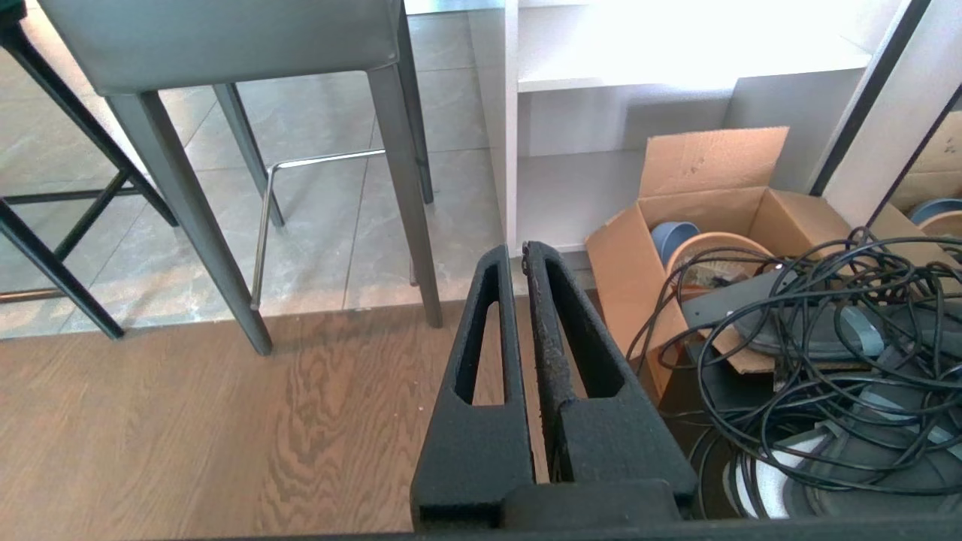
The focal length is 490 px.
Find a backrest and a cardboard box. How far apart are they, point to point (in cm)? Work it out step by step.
Backrest: at (145, 43), depth ≈ 55.9 cm
Cardboard box: at (706, 175), depth ≈ 83.8 cm
Offset across the image ≈ 78.5 cm
Depth offset = 83.8 − 55.9 = 27.9 cm
Total distance = √(offset across the image² + depth offset²) = √(78.5² + 27.9²) = 83.3 cm
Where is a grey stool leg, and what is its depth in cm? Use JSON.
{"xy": [138, 110], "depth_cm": 61.7}
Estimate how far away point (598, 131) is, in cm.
115.0
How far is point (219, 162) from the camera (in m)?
1.43
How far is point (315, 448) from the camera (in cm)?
81.7
